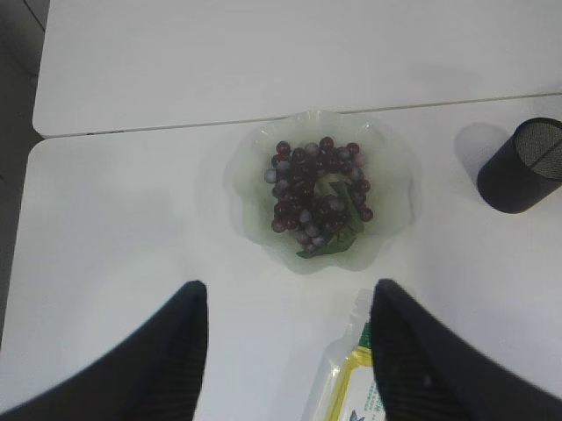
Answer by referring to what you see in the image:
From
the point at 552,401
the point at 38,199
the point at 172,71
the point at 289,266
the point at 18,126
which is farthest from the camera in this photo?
the point at 18,126

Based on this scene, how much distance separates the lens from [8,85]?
122.5cm

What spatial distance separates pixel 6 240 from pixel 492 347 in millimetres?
1057

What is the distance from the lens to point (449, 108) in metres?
0.639

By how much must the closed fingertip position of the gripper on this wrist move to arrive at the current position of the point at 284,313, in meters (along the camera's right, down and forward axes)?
(0.001, 0.110, 0.401)

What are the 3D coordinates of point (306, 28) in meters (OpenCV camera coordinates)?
(0.039, -0.272, 0.704)

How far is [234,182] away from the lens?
20.97 inches

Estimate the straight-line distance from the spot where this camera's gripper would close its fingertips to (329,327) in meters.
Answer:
0.417

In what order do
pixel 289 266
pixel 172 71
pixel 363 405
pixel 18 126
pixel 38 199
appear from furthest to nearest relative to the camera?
pixel 18 126 > pixel 172 71 > pixel 38 199 > pixel 289 266 > pixel 363 405

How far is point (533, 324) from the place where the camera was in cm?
51.4

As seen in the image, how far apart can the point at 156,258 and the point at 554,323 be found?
0.487m

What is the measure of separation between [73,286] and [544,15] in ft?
2.676

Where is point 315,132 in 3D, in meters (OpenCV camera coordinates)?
(0.045, -0.085, 0.576)

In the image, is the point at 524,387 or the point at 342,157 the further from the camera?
the point at 342,157

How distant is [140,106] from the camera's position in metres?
0.645

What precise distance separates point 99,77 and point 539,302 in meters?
0.681

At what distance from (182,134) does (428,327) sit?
573 millimetres

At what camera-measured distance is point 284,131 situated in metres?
0.568

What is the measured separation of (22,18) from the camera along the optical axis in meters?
1.153

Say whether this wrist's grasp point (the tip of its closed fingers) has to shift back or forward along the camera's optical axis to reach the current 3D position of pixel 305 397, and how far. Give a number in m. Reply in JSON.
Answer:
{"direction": "forward", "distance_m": 0.364}

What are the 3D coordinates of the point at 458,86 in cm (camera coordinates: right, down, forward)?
(26.6, -16.5, 65.4)

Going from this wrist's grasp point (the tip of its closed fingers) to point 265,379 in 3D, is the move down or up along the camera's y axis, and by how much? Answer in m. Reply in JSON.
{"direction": "down", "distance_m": 0.177}

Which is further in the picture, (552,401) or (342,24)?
(342,24)

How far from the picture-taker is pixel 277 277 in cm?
53.9

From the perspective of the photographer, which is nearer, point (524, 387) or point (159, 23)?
point (524, 387)

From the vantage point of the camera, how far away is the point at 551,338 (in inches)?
19.96

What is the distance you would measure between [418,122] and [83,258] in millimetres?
493
